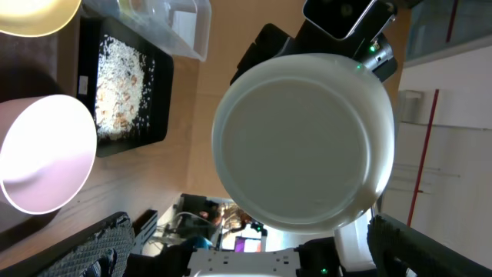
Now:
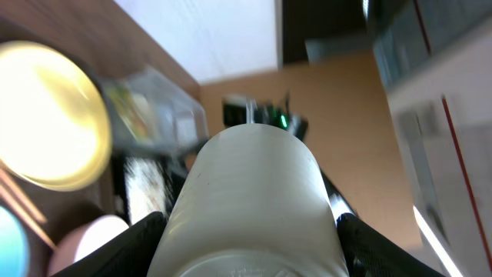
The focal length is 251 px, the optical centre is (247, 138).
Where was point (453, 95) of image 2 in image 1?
[447, 90]
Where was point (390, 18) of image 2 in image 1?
out of view
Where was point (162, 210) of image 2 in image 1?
[135, 111]
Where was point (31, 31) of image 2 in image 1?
out of view
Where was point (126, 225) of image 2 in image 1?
[88, 113]
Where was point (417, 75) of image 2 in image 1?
[424, 59]
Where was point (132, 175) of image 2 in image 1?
[107, 56]
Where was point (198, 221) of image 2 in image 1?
moved
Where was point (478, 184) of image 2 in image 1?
[427, 176]
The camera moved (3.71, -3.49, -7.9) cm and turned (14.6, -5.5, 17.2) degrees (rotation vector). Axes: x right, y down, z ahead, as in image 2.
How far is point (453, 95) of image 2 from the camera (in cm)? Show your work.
Match in image 1: (447, 90)
Lens distortion: small
Corrected for the turn = (447, 90) rotated by (-14.6, 5.5, -17.2) degrees = (463, 90)
Shift in x = 463 - 453 = 10 px
Pixels from centre = 463 - 247 = 216 px
Depth = (focal length * move right - pixels from centre * move ahead) / shift = (251 * 3.71 - 216 * (-7.9)) / 10 = (931.21 - (-1706.4)) / 10 = 2637.61 / 10 = 263.8 cm
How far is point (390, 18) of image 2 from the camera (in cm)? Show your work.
Match in image 1: out of view, so can't triangulate
Estimated depth ~ 319.9 cm
